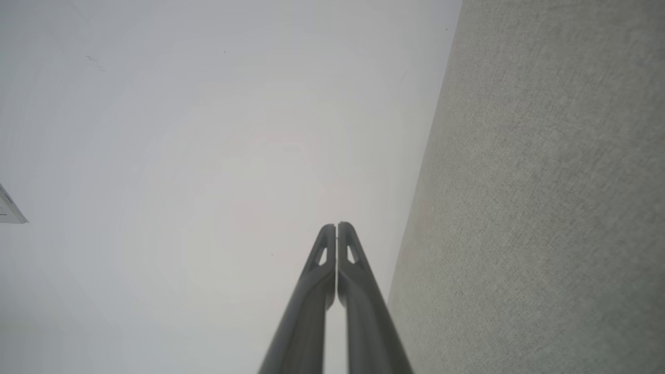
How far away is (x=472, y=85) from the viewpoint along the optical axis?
259 millimetres

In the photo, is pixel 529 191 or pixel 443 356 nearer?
pixel 529 191

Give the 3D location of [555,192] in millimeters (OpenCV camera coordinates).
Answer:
(137, 4, 153)

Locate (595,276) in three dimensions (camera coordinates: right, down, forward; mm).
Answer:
(138, 47, 128)

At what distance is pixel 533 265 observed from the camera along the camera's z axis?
0.552ft

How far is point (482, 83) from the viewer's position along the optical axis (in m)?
0.238

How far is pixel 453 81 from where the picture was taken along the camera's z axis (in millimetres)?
310

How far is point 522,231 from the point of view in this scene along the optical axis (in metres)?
0.179

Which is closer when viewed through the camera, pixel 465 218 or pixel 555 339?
pixel 555 339

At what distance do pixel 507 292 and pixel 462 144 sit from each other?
14.9cm

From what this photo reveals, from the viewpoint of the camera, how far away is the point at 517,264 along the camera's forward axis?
183mm

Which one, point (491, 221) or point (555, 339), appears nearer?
point (555, 339)

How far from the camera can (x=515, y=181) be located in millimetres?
187

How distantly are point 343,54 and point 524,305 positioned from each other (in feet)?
1.449

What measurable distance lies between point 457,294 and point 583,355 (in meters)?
0.132

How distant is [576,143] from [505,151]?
2.34 inches

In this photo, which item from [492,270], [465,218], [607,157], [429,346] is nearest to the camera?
[607,157]

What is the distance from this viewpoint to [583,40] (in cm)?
13.6

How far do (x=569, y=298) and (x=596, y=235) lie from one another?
42 mm

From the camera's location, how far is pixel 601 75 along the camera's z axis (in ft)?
0.414

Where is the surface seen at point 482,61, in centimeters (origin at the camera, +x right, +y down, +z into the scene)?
(14.4, -12.0, 24.2)

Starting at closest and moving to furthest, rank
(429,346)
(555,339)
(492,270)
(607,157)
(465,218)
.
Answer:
(607,157) → (555,339) → (492,270) → (465,218) → (429,346)

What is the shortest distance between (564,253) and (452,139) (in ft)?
0.581
